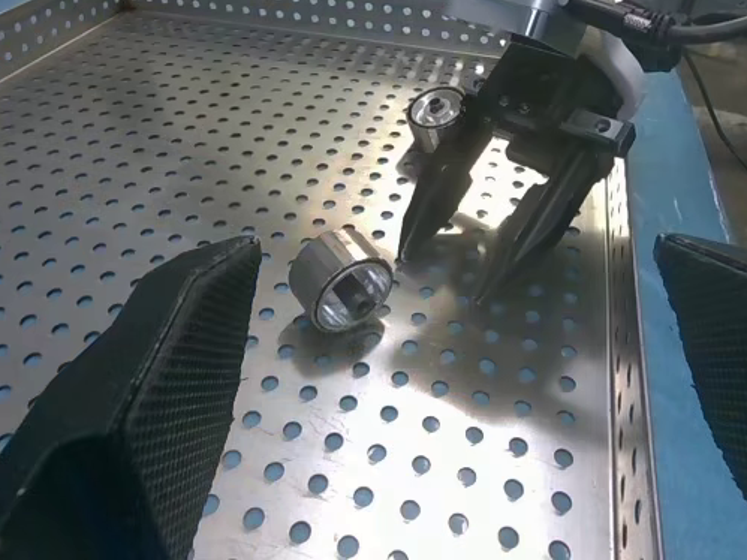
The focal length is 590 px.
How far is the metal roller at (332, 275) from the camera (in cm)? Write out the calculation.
Actual size ≈ 3.6 cm
Edge pixels: (304, 246), (370, 313)
Apparent size = √((370 − 304)² + (313 − 246)²) = 94 px
Depth = focal length × actual size ÷ apparent size = 590 × 3.6 ÷ 94 = 22.6 cm
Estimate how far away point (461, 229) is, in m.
0.274
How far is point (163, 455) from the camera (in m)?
0.064
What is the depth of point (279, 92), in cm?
37.9
